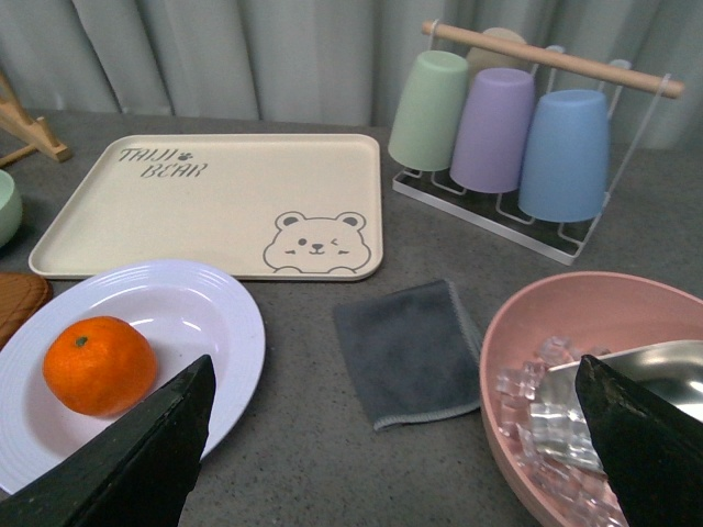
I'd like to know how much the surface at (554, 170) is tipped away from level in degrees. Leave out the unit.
76
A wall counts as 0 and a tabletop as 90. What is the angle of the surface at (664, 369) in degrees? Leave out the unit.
58
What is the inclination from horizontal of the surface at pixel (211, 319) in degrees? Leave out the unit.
49
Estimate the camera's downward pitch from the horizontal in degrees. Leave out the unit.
46
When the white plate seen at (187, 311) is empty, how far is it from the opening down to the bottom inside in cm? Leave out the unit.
3
